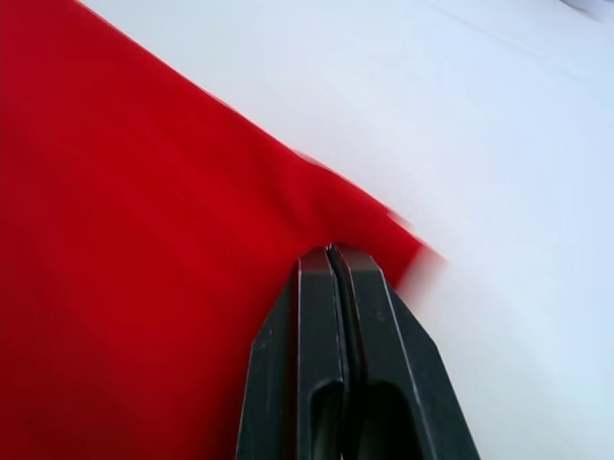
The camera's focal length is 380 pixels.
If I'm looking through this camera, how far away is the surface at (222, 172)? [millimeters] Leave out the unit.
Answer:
109
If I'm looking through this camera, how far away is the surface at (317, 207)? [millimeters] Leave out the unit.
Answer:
105
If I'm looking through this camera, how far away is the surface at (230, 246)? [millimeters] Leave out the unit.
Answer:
97
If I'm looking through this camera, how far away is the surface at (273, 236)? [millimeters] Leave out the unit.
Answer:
101
